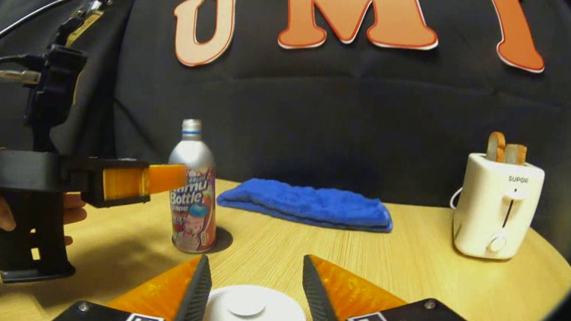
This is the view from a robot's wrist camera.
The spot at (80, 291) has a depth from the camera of 0.151 m.
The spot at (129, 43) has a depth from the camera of 0.762 m.
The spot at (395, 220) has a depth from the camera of 0.410 m.
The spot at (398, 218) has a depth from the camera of 0.419 m.
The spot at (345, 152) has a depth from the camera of 0.499 m.
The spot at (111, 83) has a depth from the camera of 0.804 m.
